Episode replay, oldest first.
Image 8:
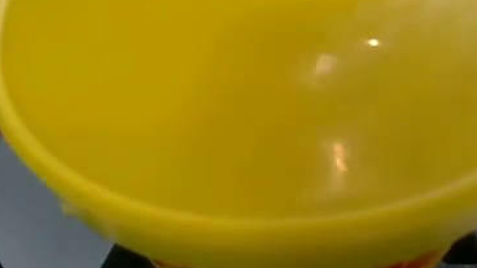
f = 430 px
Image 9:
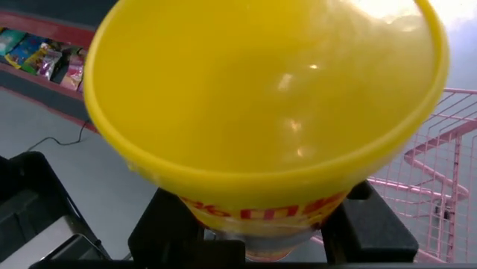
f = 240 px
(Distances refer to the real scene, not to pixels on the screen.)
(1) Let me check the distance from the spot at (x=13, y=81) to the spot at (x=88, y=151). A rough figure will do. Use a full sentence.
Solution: A string stretched from the spot at (x=13, y=81) to the spot at (x=88, y=151) would measure 0.9 m.
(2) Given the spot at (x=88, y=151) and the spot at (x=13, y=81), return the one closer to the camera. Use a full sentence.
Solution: The spot at (x=88, y=151) and the spot at (x=13, y=81) differ in depth, and the closer of them is the spot at (x=88, y=151).
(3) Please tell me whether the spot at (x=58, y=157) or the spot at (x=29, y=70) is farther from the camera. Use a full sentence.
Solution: Looking at the spot at (x=58, y=157) and the spot at (x=29, y=70), the one further back is the spot at (x=58, y=157).
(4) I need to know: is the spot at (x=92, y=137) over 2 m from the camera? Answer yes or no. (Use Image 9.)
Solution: No
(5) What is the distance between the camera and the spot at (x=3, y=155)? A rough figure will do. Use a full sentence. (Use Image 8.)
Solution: The spot at (x=3, y=155) appears at a camera distance of 1.4 m.
